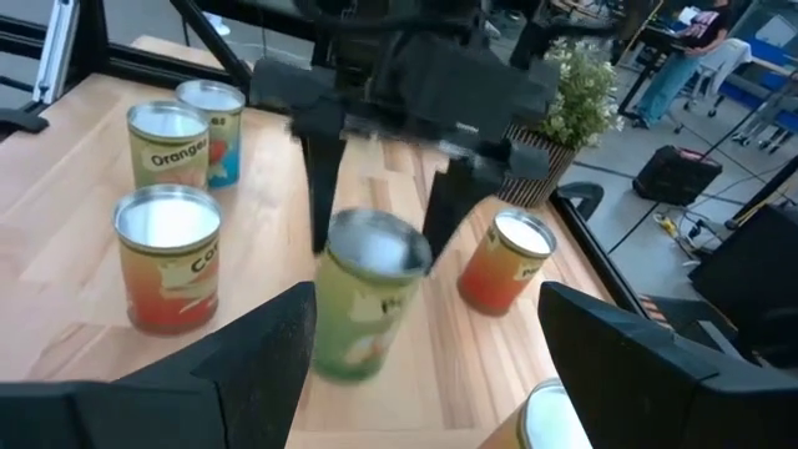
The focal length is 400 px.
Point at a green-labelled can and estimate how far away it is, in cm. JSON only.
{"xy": [375, 262], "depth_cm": 22.9}
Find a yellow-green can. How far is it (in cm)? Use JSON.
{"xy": [167, 125], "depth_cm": 35.7}
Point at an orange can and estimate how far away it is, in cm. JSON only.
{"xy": [516, 247], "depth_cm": 38.1}
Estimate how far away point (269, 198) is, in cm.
47.5
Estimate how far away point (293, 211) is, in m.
0.47
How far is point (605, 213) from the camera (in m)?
2.74
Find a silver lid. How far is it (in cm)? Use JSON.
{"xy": [167, 216], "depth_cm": 27.8}
